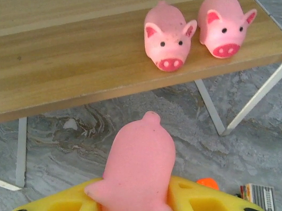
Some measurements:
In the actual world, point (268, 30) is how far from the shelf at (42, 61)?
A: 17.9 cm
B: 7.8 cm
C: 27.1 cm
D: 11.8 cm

A

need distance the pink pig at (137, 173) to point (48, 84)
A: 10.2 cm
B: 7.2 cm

A

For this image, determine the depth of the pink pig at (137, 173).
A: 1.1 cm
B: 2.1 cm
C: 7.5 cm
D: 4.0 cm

C

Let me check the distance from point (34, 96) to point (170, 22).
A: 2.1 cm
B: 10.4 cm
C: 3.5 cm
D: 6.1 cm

B

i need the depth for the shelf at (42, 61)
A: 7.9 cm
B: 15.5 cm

B

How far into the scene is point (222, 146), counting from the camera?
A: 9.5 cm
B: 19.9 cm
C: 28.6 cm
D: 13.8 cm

C

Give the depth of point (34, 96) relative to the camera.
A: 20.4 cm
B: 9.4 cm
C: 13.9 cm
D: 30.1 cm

C

